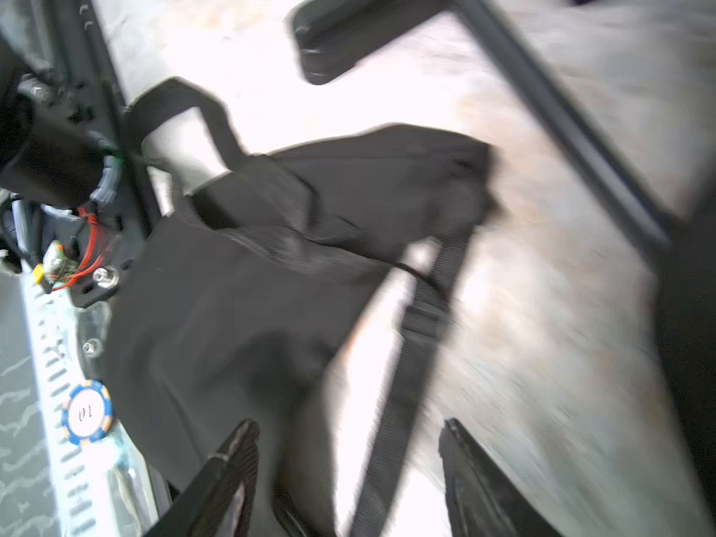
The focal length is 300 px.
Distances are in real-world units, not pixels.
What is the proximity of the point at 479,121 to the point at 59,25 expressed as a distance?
16.30 inches

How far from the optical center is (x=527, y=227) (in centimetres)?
19.7

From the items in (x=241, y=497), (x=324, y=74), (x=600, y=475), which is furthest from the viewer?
(x=324, y=74)

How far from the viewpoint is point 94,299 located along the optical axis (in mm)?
211

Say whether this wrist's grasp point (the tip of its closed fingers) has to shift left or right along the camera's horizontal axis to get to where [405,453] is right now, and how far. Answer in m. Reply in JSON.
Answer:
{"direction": "right", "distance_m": 0.032}

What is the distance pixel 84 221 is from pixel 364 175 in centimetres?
21.8

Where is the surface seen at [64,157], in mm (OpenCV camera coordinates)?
(-183, -65, 177)

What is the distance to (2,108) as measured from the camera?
15.1 cm

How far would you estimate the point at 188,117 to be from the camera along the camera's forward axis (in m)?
0.250

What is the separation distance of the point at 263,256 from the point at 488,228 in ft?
0.475

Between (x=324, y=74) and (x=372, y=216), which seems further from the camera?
(x=324, y=74)

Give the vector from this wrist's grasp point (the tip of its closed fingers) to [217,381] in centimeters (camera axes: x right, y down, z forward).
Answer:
(-7.3, 0.8, 6.6)

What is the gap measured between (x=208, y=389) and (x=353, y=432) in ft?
0.286

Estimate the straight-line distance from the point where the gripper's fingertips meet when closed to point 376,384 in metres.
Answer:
0.093

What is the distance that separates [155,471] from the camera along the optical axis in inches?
7.24

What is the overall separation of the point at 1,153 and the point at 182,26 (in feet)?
0.661

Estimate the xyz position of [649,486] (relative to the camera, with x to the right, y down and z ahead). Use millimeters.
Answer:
(148, 104, 162)

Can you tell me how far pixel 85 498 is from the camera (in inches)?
7.30

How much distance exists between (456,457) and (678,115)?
0.262 metres

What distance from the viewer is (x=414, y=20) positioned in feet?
0.758

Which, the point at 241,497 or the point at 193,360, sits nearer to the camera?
the point at 241,497

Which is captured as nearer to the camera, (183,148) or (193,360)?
(193,360)

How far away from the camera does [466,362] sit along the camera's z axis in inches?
7.25

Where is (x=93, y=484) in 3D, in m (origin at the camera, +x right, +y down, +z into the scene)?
(-0.171, 0.130, 0.187)

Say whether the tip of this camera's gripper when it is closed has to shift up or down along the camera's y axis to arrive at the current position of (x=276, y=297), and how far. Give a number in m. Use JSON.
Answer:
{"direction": "up", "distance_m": 0.033}

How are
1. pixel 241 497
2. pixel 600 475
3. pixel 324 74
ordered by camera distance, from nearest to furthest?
pixel 241 497 → pixel 600 475 → pixel 324 74

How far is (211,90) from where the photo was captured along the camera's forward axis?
255mm
